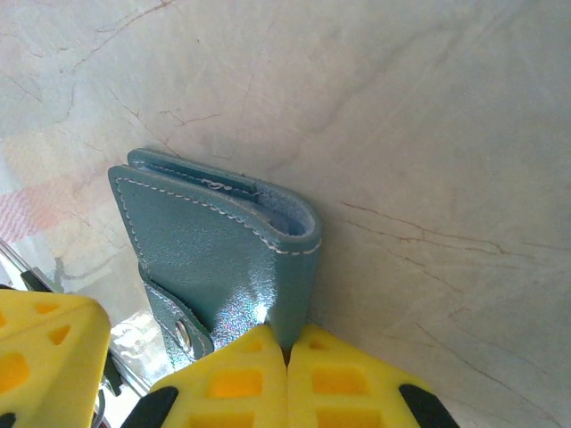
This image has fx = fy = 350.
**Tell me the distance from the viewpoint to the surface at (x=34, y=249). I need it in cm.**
34.0 centimetres

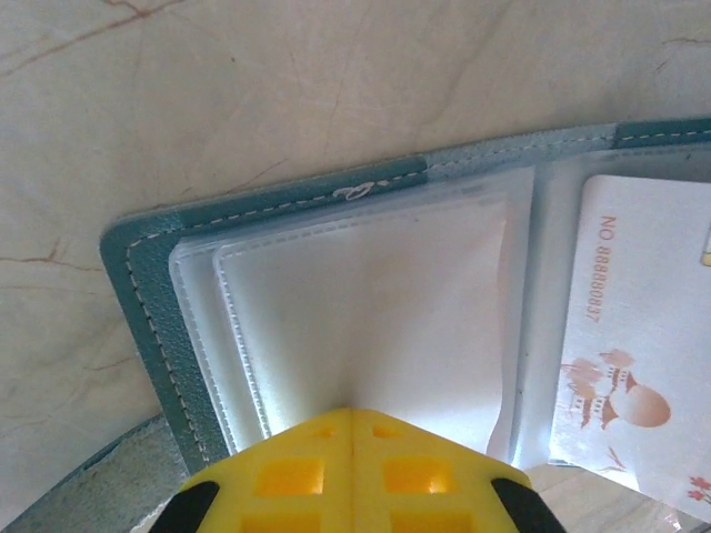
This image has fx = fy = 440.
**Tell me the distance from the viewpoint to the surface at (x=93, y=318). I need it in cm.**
7.5 centimetres

